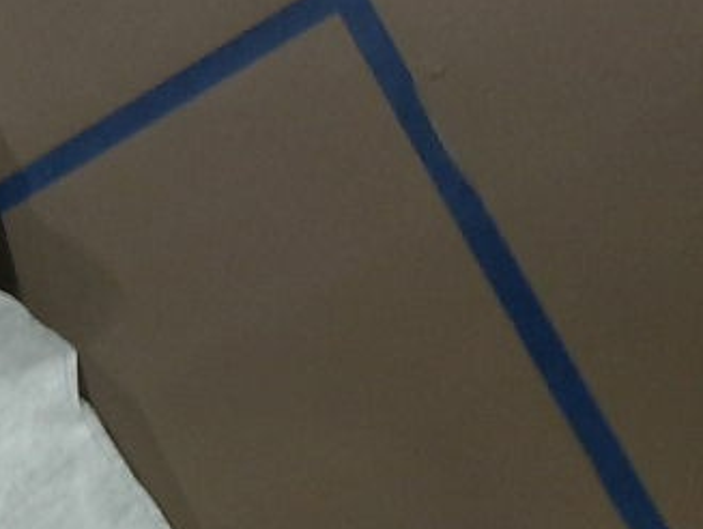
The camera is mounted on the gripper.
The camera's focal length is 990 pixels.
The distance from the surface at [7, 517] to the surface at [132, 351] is 2.7 in.
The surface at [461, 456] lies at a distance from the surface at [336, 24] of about 5.3 in.
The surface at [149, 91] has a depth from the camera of 12.3 in.
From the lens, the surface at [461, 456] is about 11.6 in away.
